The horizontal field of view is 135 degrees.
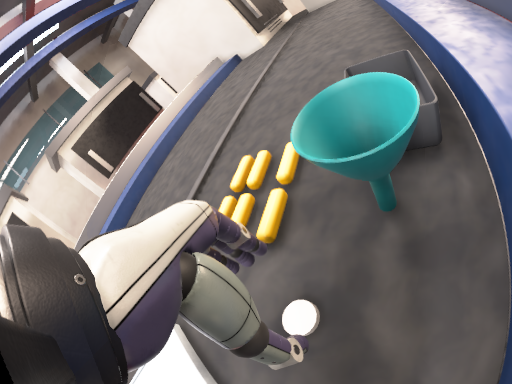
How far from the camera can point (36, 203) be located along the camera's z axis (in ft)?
9.726

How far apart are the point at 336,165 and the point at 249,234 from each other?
9.0 cm

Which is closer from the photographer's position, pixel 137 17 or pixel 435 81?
pixel 435 81

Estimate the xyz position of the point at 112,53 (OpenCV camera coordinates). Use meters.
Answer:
(-4.106, -3.963, 4.359)

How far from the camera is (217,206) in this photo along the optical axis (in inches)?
15.68

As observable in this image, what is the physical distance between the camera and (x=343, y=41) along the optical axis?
0.514 m

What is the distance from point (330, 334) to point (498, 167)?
0.692ft

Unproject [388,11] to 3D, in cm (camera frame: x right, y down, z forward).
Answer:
(42.8, -58.3, 43.3)

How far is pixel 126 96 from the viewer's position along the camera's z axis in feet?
7.144

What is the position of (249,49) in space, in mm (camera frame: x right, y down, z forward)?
(-48, -1062, 1378)

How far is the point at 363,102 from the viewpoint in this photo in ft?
0.498

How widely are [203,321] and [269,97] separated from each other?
0.591m

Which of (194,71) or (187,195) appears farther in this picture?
(194,71)

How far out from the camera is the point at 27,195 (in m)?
2.803

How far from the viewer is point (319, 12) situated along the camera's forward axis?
3.658 ft

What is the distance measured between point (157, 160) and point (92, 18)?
372.8 cm

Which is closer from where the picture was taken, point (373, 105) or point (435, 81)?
point (373, 105)

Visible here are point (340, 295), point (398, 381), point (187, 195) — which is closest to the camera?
point (398, 381)

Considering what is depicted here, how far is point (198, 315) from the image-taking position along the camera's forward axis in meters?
0.071

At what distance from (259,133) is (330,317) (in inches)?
15.42

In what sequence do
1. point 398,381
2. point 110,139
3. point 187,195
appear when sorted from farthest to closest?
point 110,139 > point 187,195 > point 398,381

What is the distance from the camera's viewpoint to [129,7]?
102.62 inches

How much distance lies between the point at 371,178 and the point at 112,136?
264.6 centimetres
